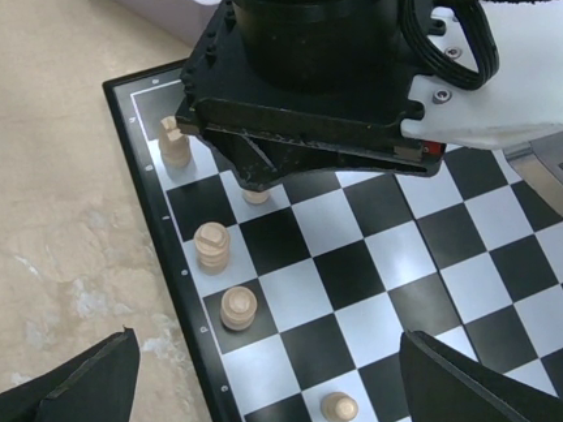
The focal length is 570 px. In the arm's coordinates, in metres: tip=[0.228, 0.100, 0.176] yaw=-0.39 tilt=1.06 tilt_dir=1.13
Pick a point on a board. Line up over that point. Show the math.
Board: at (377, 255)
Going straight down, the gripper lands at: (243, 364)
Offset right in the picture ≈ 0.074 m
Offset up in the picture ≈ 0.057 m
Picture right, in the arm's axes = (cos(yaw), sin(yaw)) = (cos(-0.39), sin(-0.39)) = (0.925, -0.380)
Picture up, in the arm's axes = (-sin(yaw), cos(yaw)) = (0.380, 0.925)
Move = offset right · picture right + offset up · picture up = 0.074 · (0.925, -0.380) + 0.057 · (0.380, 0.925) = (0.090, 0.025) m
Goal = tip + move = (0.228, 0.100) + (0.090, 0.025) = (0.318, 0.125) m
Distance to move = √(0.090² + 0.025²) = 0.093 m
Lined up before the move (within 0.02 m)? 0.093 ≥ 0.02, so no
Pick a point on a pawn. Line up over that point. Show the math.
Pawn: at (170, 147)
Going straight down, the gripper lands at: (243, 364)
Offset right in the picture ≈ -0.041 m
Offset up in the picture ≈ 0.110 m
Picture right, in the arm's axes = (cos(yaw), sin(yaw)) = (cos(-0.39), sin(-0.39)) = (0.925, -0.380)
Picture up, in the arm's axes = (-sin(yaw), cos(yaw)) = (0.380, 0.925)
Move = offset right · picture right + offset up · picture up = -0.041 · (0.925, -0.380) + 0.110 · (0.380, 0.925) = (0.004, 0.117) m
Goal = tip + move = (0.228, 0.100) + (0.004, 0.117) = (0.232, 0.217) m
Distance to move = √(0.004² + 0.117²) = 0.117 m
Lined up before the move (within 0.02 m)? 0.117 ≥ 0.02, so no
